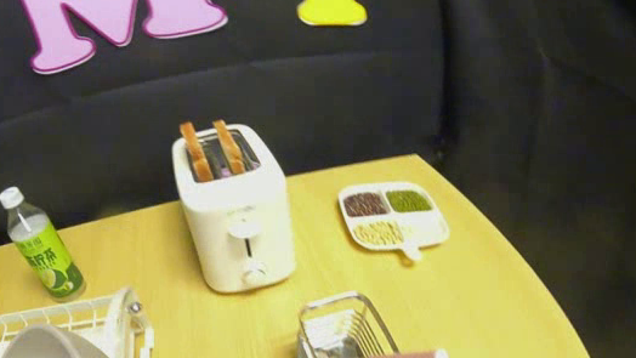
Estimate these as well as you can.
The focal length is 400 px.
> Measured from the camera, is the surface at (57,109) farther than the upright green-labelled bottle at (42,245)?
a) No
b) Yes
b)
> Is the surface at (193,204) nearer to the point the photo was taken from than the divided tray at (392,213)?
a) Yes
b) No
a)
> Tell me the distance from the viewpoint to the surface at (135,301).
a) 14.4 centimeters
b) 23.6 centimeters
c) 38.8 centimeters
c)
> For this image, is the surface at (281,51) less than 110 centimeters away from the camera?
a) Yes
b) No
a)
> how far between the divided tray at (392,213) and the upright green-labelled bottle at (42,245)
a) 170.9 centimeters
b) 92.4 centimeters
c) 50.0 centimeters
c)
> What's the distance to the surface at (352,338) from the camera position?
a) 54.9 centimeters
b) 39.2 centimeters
b)
